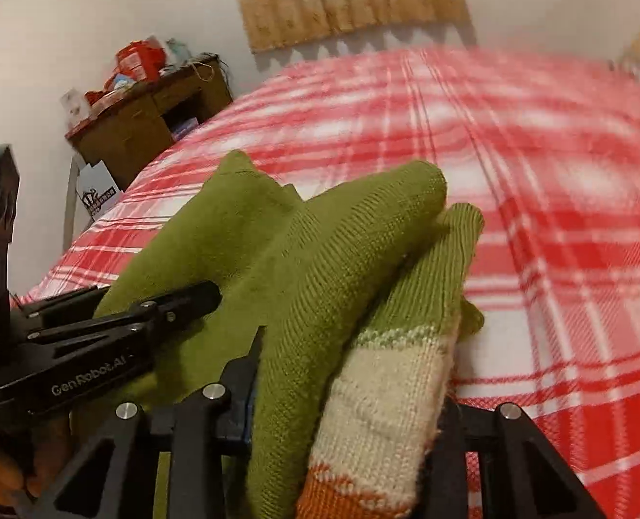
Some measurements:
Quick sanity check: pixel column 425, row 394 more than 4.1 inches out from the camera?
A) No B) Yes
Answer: A
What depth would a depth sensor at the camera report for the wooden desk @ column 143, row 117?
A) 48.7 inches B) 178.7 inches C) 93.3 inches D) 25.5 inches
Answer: A
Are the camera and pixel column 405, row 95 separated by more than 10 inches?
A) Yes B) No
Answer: A
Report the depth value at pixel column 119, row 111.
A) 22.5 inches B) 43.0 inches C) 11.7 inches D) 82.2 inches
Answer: B
